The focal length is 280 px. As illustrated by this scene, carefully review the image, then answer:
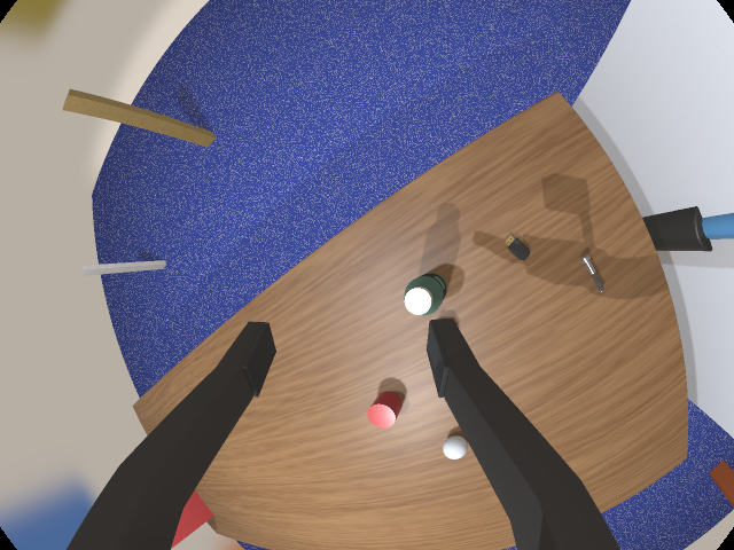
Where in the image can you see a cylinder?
(384, 409)

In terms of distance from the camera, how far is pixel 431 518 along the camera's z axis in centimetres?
43.6

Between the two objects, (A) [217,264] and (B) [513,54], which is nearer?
(B) [513,54]

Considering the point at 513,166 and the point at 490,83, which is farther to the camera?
the point at 490,83

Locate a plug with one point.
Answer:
(517, 248)

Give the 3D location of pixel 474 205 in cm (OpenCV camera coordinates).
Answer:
(15.8, -10.2, 37.8)

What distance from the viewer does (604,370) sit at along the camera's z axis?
1.026ft

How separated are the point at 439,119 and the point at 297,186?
879 millimetres

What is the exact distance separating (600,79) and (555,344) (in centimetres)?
49.0

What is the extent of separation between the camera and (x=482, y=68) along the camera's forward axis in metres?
1.101

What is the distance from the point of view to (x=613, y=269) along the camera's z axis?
304 mm

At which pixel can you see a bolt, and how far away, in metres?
(592, 272), 0.309 metres

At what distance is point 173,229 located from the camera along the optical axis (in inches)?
80.59

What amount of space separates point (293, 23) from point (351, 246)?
88.86 inches

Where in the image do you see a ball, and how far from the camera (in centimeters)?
[455, 447], 37.4 centimeters

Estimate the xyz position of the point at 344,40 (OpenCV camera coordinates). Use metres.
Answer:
(-0.146, -1.535, 1.354)

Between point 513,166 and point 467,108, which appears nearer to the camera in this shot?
point 513,166

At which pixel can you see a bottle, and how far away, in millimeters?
(422, 296), 296 millimeters

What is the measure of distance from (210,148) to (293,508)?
2.338m

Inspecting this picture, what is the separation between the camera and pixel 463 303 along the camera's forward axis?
1.295ft

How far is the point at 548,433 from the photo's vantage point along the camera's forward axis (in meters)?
0.350

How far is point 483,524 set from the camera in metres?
0.394
